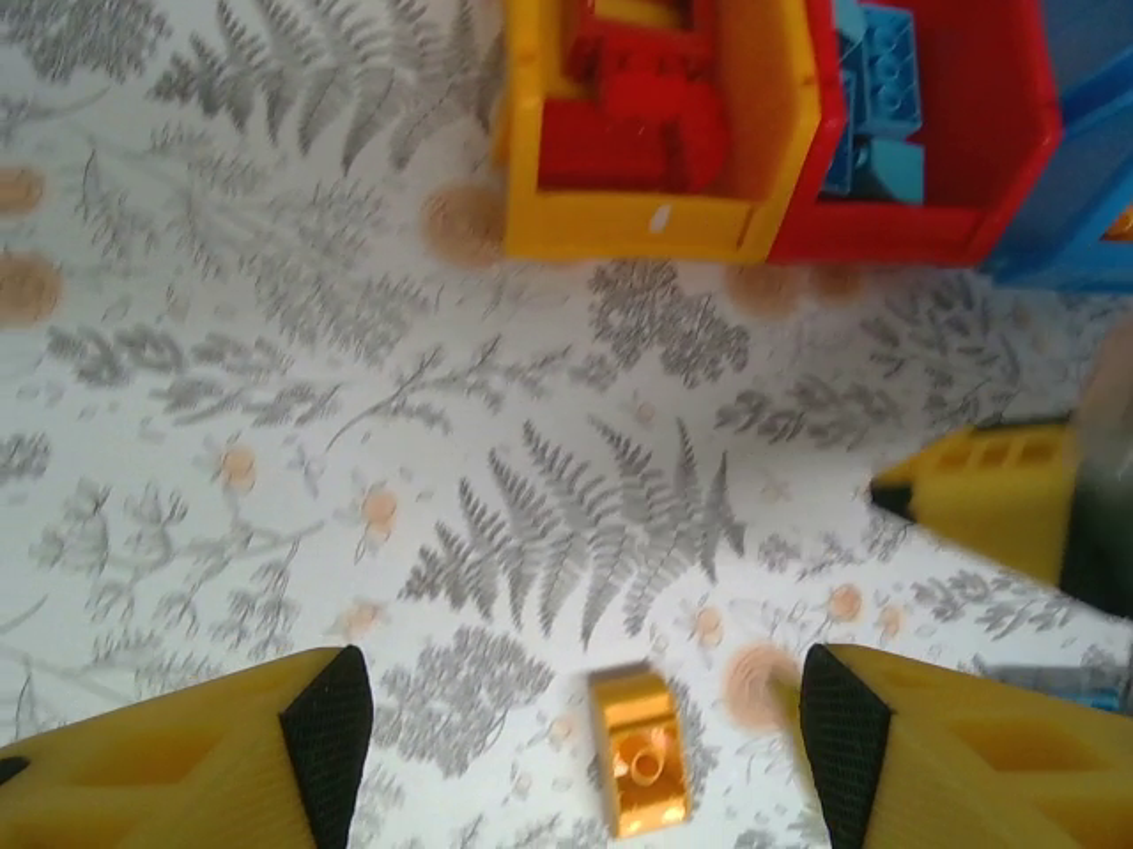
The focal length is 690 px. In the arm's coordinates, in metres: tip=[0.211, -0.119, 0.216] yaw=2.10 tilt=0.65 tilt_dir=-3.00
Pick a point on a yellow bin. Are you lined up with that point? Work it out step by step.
Yellow bin: at (769, 80)
Going straight down, the gripper lands at: (447, 575)
Error right in the picture ≈ 0.123 m
Error up in the picture ≈ 0.202 m
Picture right, in the arm's axes = (cos(yaw), sin(yaw)) = (cos(2.10), sin(2.10)) = (-0.505, 0.863)
Picture up, in the arm's axes = (-sin(yaw), cos(yaw)) = (-0.863, -0.505)
Move = error right × picture right + error up × picture up = 0.123 × (-0.505, 0.863) + 0.202 × (-0.863, -0.505) = (-0.236, 0.004) m
Goal = tip + move = (0.211, -0.119) + (-0.236, 0.004) = (-0.025, -0.115) m
Distance to move = √((-0.236)² + 0.004²) = 0.236 m
Lined up (within 0.02 m)? 0.236 ≥ 0.02, so no
